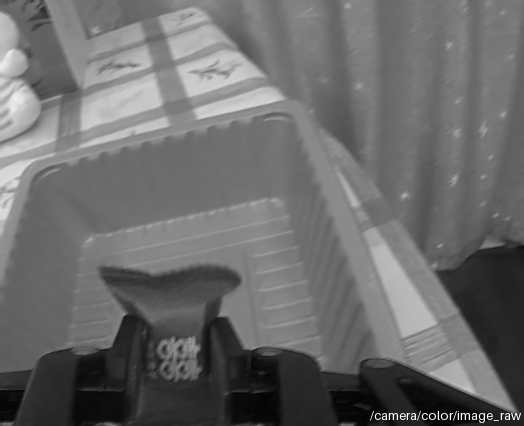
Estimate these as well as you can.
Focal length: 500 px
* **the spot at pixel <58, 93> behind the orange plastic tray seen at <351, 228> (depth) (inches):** 12.7
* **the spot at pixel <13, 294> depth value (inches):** 11.0
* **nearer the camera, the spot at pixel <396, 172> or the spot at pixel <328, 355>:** spot at pixel <328, 355>
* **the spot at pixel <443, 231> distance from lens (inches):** 44.3
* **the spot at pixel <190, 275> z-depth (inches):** 5.9
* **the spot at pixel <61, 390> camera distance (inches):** 3.0
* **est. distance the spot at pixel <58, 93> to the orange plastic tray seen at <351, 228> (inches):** 18.3
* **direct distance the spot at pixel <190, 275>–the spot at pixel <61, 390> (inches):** 3.0
